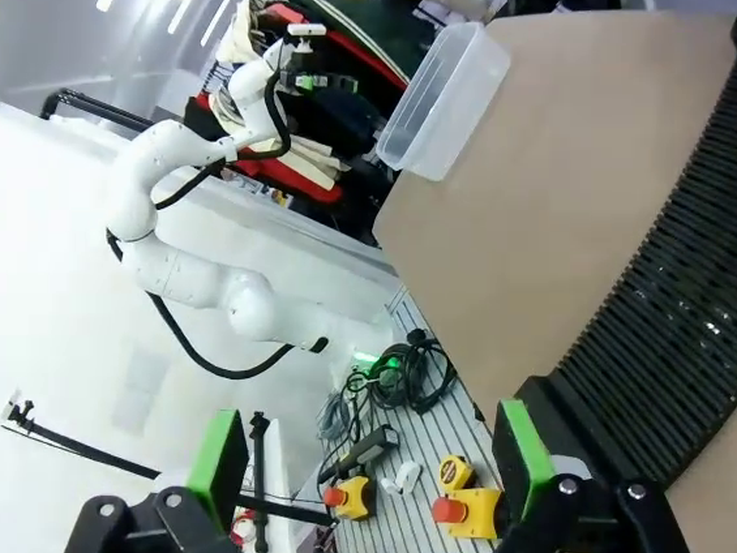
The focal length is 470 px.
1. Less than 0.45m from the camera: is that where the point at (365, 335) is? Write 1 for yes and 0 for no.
0
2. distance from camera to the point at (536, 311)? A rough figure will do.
0.54m.
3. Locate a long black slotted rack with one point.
(689, 303)
